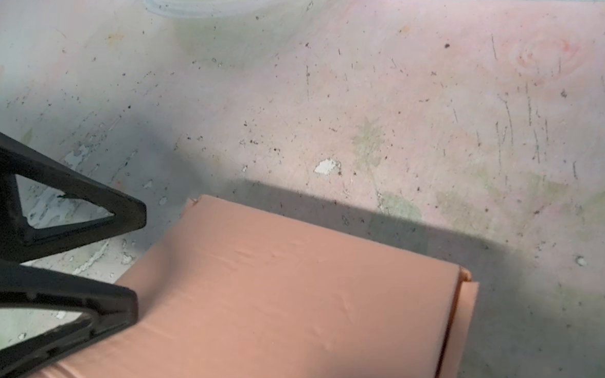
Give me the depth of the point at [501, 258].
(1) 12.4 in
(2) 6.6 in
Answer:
2
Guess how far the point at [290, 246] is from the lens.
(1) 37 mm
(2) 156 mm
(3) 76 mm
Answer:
2
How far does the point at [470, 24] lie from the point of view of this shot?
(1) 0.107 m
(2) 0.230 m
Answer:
2
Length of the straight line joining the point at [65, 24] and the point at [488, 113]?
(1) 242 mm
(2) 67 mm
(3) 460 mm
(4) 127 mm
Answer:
3
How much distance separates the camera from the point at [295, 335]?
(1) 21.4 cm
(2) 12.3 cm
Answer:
2
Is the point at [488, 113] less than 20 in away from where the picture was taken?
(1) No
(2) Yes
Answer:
2
